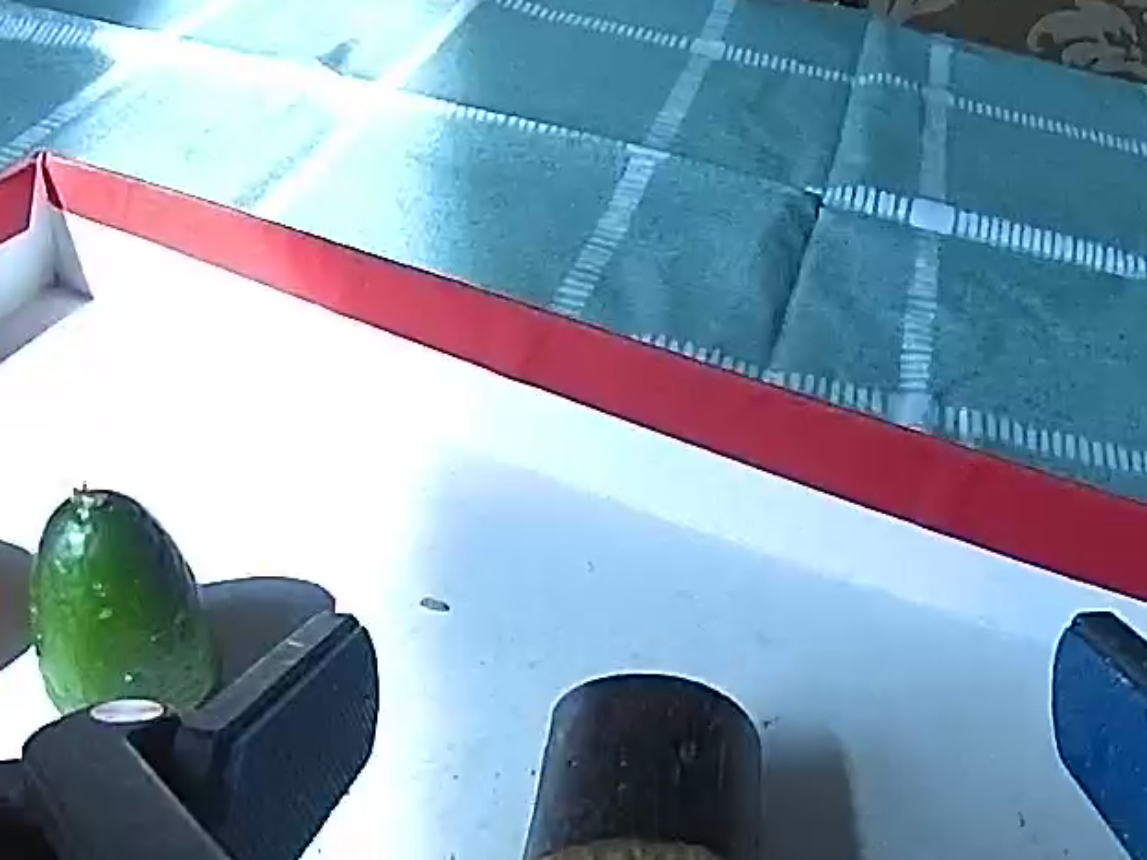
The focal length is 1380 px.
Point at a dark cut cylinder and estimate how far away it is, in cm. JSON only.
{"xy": [643, 838], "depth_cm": 17.5}
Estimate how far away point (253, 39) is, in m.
0.460
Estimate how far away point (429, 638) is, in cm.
24.0
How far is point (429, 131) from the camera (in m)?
0.421
